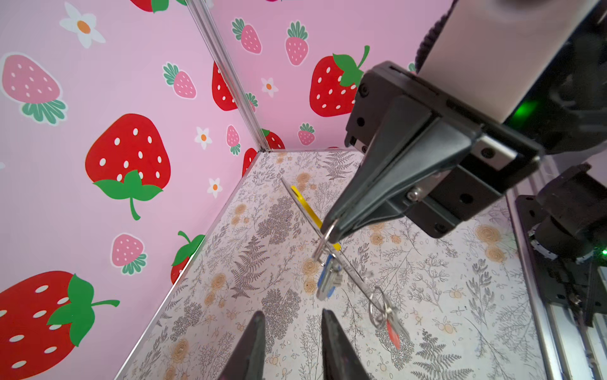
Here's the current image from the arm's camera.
pixel (53, 242) vs pixel (119, 366) farther: pixel (119, 366)
pixel (474, 66) vs pixel (136, 55) farther: pixel (136, 55)
pixel (94, 48) vs pixel (463, 355) farther: pixel (94, 48)
camera range to pixel (232, 316): 471 mm
Euclidean distance pixel (53, 242) to pixel (232, 316): 359 mm
estimated 3D distance, pixel (474, 66) to pixel (94, 48): 614 mm
